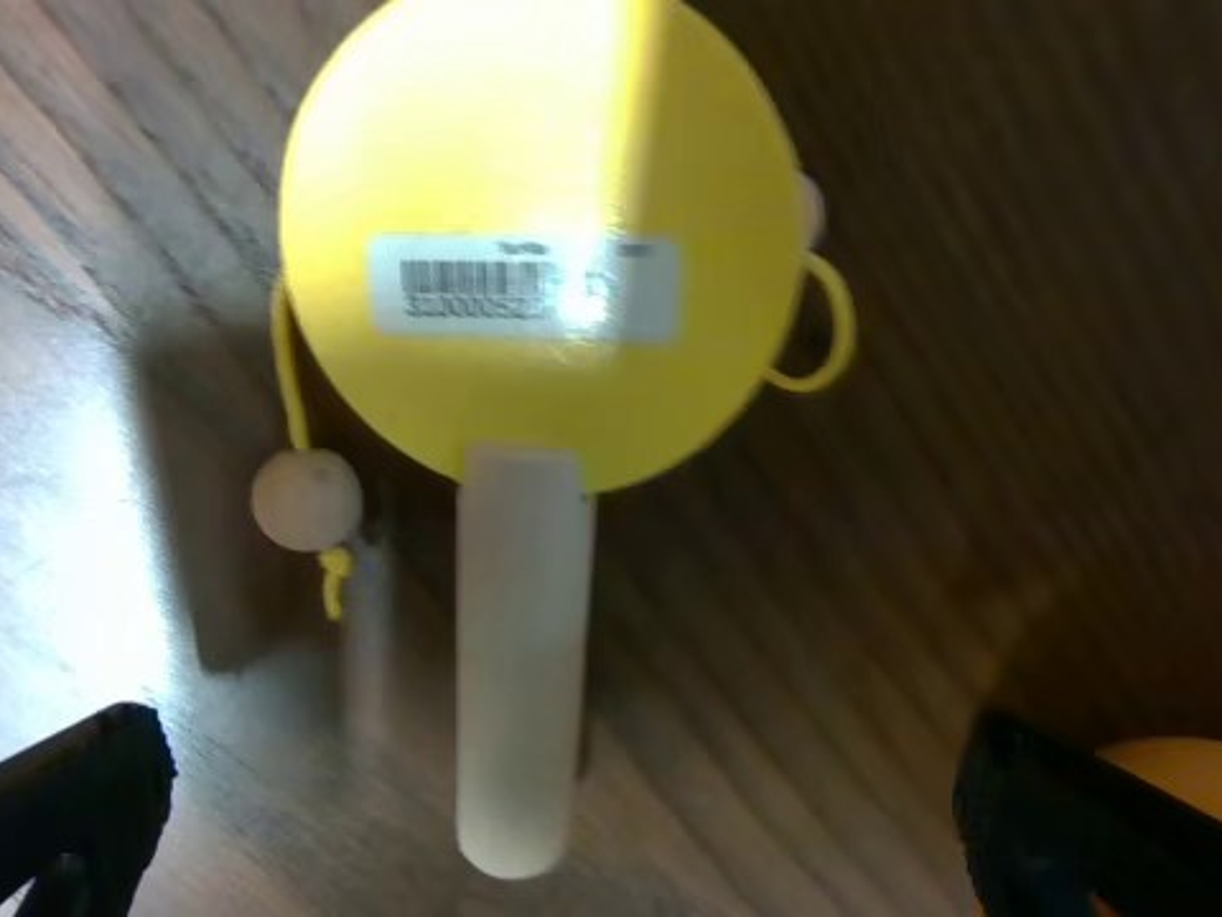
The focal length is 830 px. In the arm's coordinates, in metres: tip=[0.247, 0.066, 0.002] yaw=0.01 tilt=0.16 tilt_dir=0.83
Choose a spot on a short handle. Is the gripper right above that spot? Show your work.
Short handle: pixel (525, 500)
Spot straight below the gripper: (539, 727)
Gap right in the image ≈ -0.002 m
Gap up in the image ≈ 0.030 m
Image right, in the arm's axes = (cos(yaw), sin(yaw)) = (cos(0.01), sin(0.01)) = (1.000, 0.010)
Image up, in the arm's axes = (-sin(yaw), cos(yaw)) = (-0.010, 1.000)
Move = gap right × image right + gap up × image up = -0.002 × (1.000, 0.010) + 0.030 × (-0.010, 1.000) = (-0.002, 0.030) m
New position = tip + move = (0.247, 0.066) + (-0.002, 0.030) = (0.245, 0.096) m
Length of the move = √((-0.002)² + 0.030²) = 0.030 m
Lined up (within 0.02 m)? 0.030 ≥ 0.02, so no
